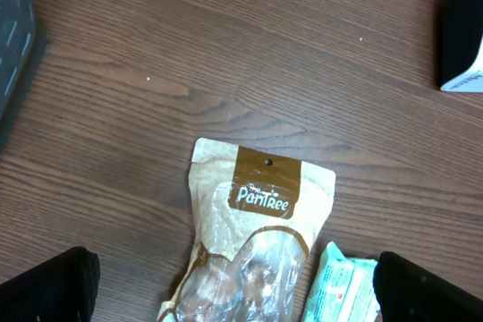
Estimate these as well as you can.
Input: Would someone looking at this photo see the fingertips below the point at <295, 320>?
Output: No.
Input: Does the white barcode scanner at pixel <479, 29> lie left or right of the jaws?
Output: Right, that's it.
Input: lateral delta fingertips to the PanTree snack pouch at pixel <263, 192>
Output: Just about 3.0 centimetres right.
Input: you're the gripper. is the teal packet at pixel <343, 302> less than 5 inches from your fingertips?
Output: No.
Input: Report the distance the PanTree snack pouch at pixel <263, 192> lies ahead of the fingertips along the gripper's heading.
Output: 17.1 centimetres forward.
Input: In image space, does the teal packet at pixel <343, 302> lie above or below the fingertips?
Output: The teal packet at pixel <343, 302> appears below the fingertips in the picture.
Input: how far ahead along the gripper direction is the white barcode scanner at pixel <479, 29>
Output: Something like 23.1 centimetres.
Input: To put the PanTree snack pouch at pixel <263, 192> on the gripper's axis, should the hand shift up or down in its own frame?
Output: Shift down.
